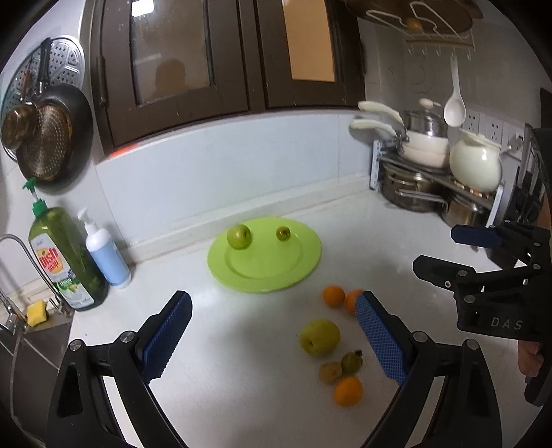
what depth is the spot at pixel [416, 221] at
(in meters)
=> Close to 0.471 m.
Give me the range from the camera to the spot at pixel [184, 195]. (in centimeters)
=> That's 43.2 cm.
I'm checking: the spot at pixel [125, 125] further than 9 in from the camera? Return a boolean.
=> true
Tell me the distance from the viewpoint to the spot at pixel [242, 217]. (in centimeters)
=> It's about 50.3 cm away.
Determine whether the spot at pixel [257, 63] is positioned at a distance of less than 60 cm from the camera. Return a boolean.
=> true
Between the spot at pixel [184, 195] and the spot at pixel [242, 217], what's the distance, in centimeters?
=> Estimated: 14.8 cm.
